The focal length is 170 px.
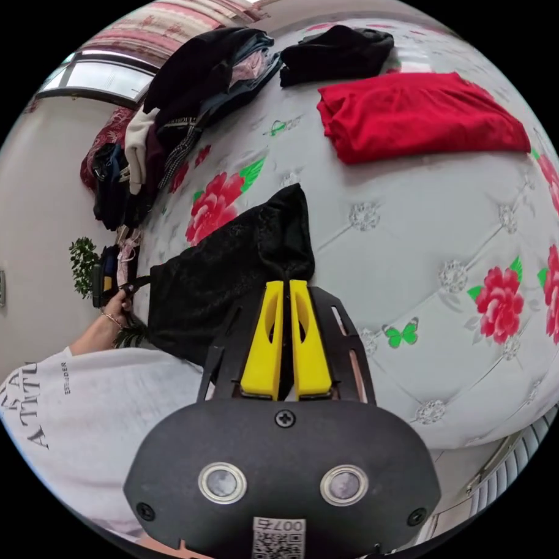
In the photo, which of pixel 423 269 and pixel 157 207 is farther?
pixel 157 207

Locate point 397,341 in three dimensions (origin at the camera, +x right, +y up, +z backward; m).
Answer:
(0.119, -0.061, -0.143)

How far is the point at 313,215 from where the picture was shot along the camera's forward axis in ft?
0.681

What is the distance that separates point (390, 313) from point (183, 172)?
2.309 ft

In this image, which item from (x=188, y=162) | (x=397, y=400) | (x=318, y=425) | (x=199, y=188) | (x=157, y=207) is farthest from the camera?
(x=157, y=207)

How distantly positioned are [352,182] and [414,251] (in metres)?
0.107

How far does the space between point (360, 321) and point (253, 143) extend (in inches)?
14.70

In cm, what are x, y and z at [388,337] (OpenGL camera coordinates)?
(11.1, -5.8, -14.9)

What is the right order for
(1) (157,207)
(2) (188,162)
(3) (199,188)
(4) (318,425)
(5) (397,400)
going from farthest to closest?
(1) (157,207) → (2) (188,162) → (3) (199,188) → (5) (397,400) → (4) (318,425)

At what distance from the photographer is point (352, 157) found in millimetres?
160

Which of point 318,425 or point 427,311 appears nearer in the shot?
point 318,425

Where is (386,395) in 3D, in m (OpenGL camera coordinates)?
(0.115, -0.122, -0.137)

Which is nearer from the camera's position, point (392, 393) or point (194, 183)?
point (392, 393)

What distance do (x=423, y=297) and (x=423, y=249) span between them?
1.91 inches

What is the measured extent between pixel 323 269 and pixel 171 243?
0.455 meters

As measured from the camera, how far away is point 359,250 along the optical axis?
17.5 centimetres

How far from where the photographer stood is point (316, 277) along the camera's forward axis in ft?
0.655

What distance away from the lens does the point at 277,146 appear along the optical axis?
0.830 ft

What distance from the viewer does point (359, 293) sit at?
17.1 centimetres

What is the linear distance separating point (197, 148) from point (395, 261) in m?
0.677

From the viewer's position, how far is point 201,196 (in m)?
0.373

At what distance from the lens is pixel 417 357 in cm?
12.8

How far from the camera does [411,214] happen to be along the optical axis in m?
0.145
